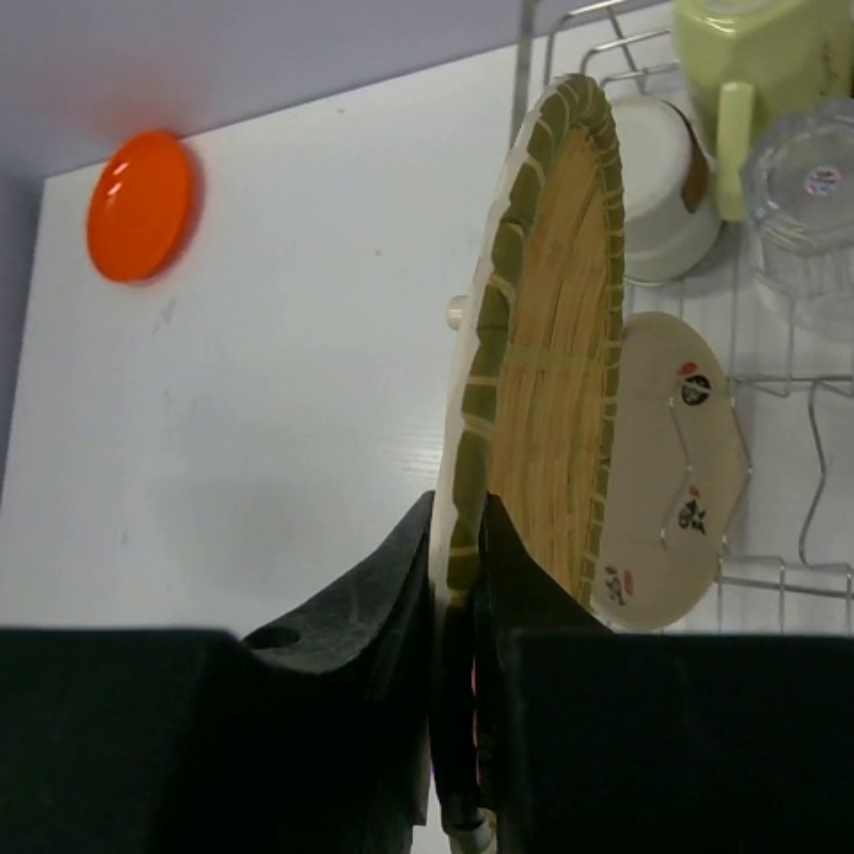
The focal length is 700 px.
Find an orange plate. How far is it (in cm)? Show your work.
Location: (141, 205)
Endpoints: (126, 281), (156, 131)
Size in the image = sqrt((156 - 126)^2 + (281 - 131)^2) = 153 px
Real size: about 14.7 cm
Depth = focal length * real size / size in the image = 700 * 14.7 / 153 = 67.3 cm
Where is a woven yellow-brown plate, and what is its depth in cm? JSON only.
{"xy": [529, 431], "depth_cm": 17.7}
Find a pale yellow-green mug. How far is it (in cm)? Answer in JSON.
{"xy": [762, 61], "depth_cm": 29.8}
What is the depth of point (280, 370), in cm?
57.5
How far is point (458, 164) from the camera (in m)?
0.514
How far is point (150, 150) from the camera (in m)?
0.673
